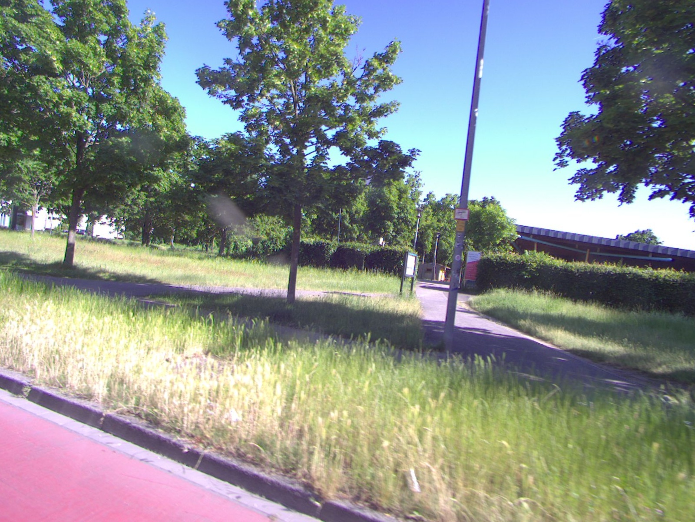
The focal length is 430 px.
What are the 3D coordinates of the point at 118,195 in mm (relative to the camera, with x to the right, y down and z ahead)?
(-7928, -2175, 14537)

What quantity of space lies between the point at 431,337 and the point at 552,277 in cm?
1574

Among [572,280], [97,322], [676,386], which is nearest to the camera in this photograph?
[97,322]

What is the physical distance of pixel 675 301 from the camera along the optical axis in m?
20.2

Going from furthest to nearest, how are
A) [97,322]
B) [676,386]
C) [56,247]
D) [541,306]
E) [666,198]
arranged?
[56,247] → [541,306] → [666,198] → [676,386] → [97,322]

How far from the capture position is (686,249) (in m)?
26.8

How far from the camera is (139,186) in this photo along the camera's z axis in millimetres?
13984

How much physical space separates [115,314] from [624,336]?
529 inches

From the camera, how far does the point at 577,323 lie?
1500cm

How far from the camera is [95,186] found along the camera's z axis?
13.4 metres

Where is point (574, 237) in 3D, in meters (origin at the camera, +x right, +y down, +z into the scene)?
(14.43, -1.43, 28.07)

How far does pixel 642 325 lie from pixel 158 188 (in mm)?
17339

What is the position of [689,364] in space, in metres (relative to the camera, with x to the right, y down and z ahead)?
(7.12, 2.09, 9.23)

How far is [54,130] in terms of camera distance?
1235 cm

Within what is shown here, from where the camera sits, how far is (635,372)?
27.3 feet

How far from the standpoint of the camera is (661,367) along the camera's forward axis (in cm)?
850

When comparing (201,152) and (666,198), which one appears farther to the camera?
(201,152)

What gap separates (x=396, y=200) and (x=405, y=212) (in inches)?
41.7

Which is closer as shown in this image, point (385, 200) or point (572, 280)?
point (572, 280)

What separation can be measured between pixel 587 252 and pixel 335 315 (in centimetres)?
2544

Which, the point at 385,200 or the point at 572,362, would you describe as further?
the point at 385,200

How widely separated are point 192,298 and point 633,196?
10194mm

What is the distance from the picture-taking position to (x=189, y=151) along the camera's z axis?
31.3ft
